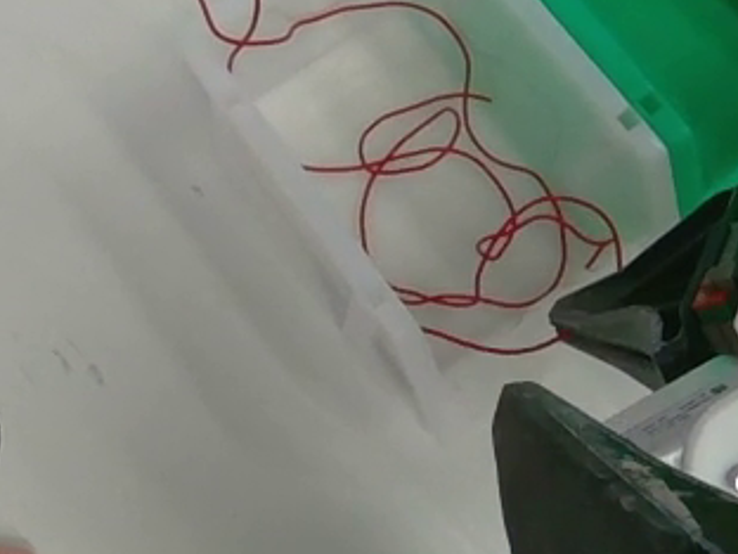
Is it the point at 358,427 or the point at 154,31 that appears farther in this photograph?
the point at 154,31

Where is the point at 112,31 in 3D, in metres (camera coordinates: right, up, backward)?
(-0.117, 0.111, -0.453)

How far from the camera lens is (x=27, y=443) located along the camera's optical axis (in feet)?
1.32

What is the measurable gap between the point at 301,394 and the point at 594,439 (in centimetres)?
30.4

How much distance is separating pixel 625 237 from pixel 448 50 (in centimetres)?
10.9

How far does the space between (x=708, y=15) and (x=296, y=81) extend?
7.34 inches

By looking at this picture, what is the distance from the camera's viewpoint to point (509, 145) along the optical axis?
45.0cm

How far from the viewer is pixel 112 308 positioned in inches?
16.55

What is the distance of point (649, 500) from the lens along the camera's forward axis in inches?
3.96

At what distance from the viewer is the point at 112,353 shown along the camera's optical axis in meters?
0.42

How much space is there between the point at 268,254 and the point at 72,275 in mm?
84

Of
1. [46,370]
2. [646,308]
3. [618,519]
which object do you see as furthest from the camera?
[46,370]

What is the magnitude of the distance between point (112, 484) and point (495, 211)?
0.643 ft

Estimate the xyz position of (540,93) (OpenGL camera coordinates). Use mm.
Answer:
(65, 71, -404)

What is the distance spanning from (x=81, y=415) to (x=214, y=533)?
72 mm

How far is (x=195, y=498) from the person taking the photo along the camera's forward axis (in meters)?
0.40

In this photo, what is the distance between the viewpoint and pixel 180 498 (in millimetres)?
404

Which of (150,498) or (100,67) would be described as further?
(100,67)

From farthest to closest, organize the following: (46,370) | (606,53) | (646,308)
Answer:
(46,370)
(606,53)
(646,308)

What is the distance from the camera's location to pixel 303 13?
43.6 cm

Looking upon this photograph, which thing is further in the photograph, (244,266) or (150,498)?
(244,266)

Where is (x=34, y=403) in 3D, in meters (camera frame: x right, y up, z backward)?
(-0.138, -0.052, -0.408)

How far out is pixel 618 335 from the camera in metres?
0.33
